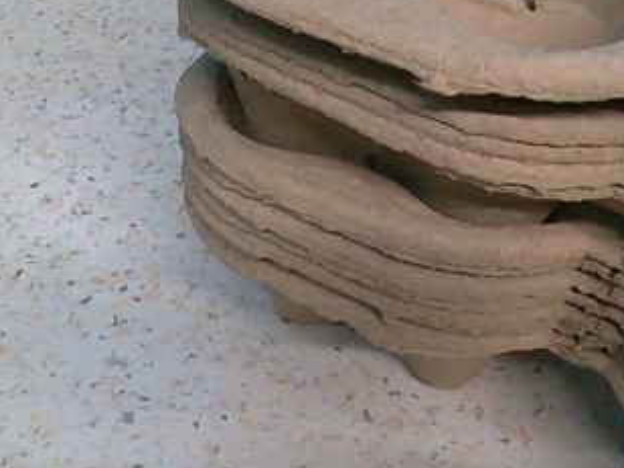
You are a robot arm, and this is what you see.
Need depth of the point at (x=47, y=246) from the camera.
A: 0.150 m
B: 0.242 m
=> B
How far into the scene is the point at (x=501, y=345), counting from the camera?
A: 0.162 m
B: 0.495 m
C: 0.093 m
D: 0.284 m
=> A
How far does the point at (x=511, y=205) lie from the point of view of this shot?
A: 0.243 m
B: 0.140 m
=> B
What depth would a depth sensor at the camera report for the point at (x=215, y=238)?
A: 0.181 m
B: 0.038 m
C: 0.082 m
D: 0.398 m
=> A
Camera-to-point at (x=11, y=157) range?
A: 0.147 m
B: 0.275 m
C: 0.079 m
=> B
